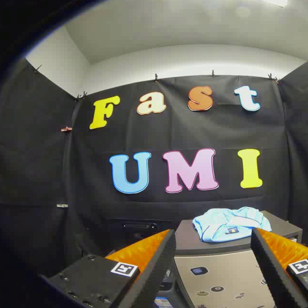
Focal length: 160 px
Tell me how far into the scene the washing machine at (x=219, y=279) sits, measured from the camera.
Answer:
The washing machine at (x=219, y=279) sits about 27.3 cm away.
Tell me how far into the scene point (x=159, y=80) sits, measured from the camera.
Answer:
Point (x=159, y=80) sits about 130.0 cm away.
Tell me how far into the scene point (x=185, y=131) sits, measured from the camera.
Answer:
Point (x=185, y=131) sits about 109.7 cm away.
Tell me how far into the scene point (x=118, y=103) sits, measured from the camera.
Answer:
Point (x=118, y=103) sits about 133.1 cm away.
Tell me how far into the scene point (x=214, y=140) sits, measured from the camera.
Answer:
Point (x=214, y=140) sits about 101.9 cm away.
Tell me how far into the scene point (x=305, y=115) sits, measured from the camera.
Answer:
Point (x=305, y=115) sits about 64.3 cm away.
